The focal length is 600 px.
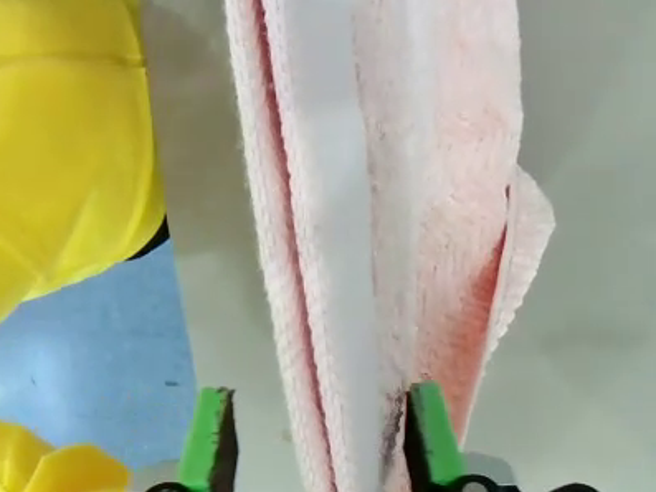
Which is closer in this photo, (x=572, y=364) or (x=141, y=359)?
(x=572, y=364)

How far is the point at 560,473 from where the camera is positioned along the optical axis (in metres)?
0.52

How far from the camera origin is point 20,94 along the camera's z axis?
0.43 meters

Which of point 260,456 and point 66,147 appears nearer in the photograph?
point 66,147

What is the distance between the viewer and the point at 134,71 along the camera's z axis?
563 millimetres

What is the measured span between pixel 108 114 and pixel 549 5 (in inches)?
15.85

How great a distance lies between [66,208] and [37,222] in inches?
1.43

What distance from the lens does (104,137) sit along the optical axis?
53.0 cm

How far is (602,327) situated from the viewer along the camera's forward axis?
1.589 feet

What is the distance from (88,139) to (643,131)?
480 mm

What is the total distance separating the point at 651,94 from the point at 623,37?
0.172 ft

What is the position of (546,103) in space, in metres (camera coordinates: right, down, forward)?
(0.179, -0.118, 0.461)

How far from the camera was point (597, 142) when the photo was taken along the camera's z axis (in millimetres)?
455

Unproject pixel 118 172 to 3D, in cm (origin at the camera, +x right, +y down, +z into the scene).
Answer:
(-20.4, -7.2, 55.7)

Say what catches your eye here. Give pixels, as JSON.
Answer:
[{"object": "towel", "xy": [359, 99]}]

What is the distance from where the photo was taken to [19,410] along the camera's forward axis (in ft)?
6.49

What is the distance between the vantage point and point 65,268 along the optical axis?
53.3cm

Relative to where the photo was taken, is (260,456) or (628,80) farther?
(260,456)
